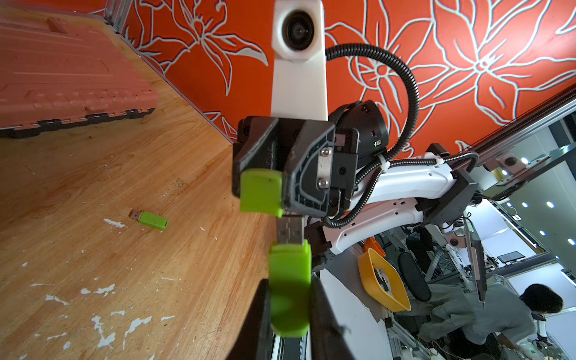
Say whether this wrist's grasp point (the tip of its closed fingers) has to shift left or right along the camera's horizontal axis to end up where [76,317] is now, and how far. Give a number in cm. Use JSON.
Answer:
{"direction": "left", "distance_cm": 25.4}

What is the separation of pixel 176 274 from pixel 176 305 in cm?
4.3

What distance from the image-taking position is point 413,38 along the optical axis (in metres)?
0.525

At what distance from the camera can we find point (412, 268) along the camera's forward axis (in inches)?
63.08

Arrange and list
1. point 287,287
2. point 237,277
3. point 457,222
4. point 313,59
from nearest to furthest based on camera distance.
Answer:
point 287,287 → point 313,59 → point 237,277 → point 457,222

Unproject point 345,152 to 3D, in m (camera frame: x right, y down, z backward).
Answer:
(0.046, -0.017, -0.171)

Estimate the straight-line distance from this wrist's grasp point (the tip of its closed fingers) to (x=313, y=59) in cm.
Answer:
14.9

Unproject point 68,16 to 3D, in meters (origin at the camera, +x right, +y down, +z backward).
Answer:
(-0.531, -0.351, -0.479)

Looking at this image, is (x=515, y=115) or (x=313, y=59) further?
(x=515, y=115)

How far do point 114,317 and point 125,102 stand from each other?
1.127 feet

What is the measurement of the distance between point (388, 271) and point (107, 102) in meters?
1.038

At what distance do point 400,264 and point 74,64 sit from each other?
1985 mm

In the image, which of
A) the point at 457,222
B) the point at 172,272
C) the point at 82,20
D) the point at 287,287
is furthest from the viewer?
the point at 82,20

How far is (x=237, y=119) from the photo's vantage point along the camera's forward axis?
2.302 ft

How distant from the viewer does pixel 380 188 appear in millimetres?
322

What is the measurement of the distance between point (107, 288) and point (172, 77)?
24.18 inches

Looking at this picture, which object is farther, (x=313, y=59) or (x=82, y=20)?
(x=82, y=20)

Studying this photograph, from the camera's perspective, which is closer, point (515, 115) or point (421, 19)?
point (421, 19)

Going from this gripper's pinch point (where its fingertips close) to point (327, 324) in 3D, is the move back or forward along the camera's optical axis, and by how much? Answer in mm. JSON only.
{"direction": "back", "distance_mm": 28}

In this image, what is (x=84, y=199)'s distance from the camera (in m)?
0.304

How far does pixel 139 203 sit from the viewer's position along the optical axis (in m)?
0.355

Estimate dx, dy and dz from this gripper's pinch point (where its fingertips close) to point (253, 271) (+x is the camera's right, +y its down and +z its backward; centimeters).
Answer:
(-8.5, 15.1, -34.9)

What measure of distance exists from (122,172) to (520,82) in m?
0.955

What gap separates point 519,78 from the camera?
0.528m

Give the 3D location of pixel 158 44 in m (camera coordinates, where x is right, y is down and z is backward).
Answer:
(-0.414, -0.377, -0.624)

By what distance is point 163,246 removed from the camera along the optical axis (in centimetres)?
34.6

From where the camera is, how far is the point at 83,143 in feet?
1.133
